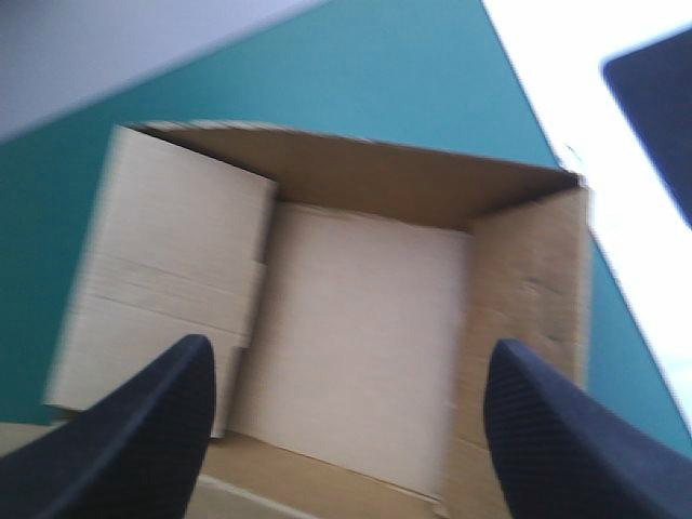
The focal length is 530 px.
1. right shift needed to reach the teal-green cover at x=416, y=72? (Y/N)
Y
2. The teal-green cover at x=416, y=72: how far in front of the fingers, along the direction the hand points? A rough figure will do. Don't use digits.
Thirty-five centimetres
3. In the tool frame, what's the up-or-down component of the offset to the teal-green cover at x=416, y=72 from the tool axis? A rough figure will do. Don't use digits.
Up: four centimetres
